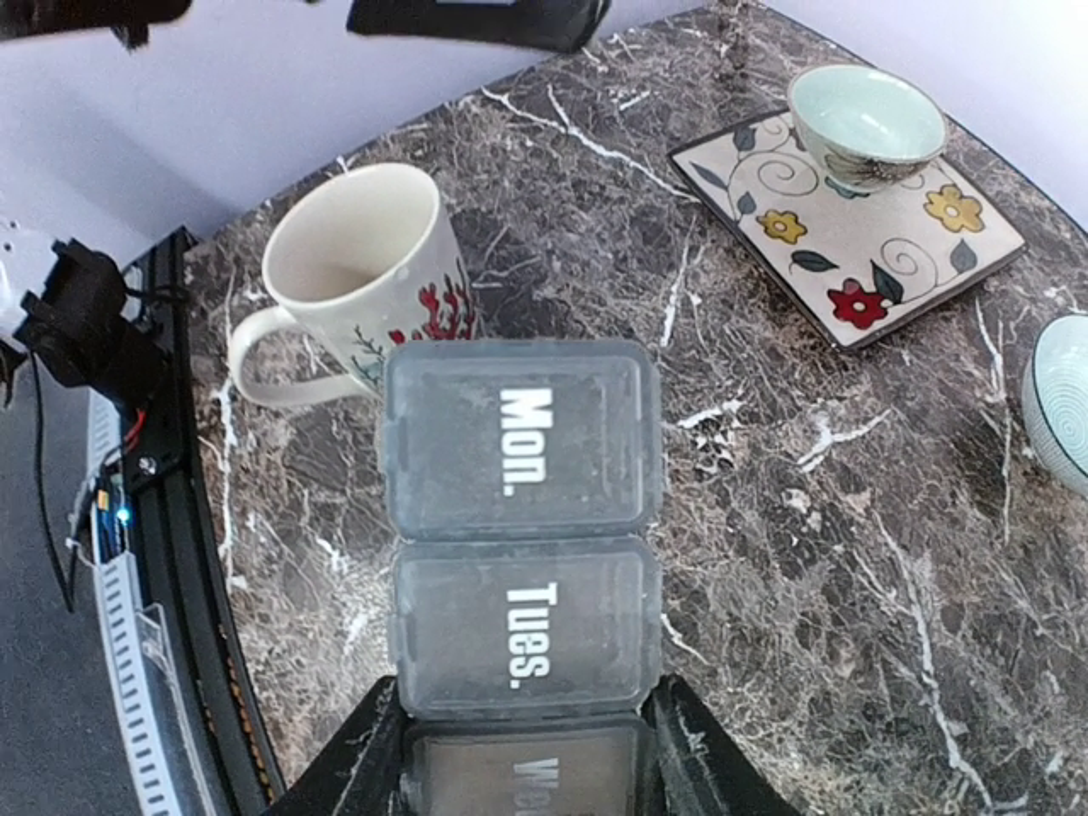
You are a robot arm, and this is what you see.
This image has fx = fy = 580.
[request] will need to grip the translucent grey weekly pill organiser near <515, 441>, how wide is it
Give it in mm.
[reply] 28
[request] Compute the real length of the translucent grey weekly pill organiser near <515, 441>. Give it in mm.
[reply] 39
